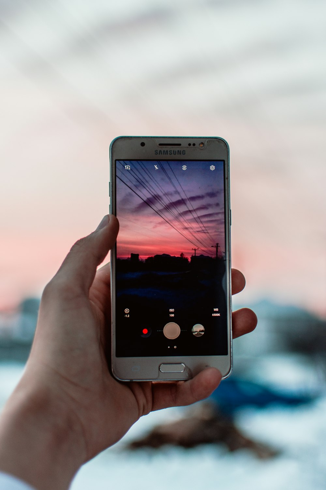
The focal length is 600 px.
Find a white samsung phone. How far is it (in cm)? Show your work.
Position in the image: (170, 257)
Edges: (170, 138), (170, 379)
Apparent size = 379 − 138 = 241 px
Physical size ≈ 14.5 cm
Distance = focal length × physical size ÷ apparent size = 600 × 14.5 ÷ 241 = 36.1 cm
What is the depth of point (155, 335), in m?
0.36
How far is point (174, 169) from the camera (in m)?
0.37
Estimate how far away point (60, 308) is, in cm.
32.6
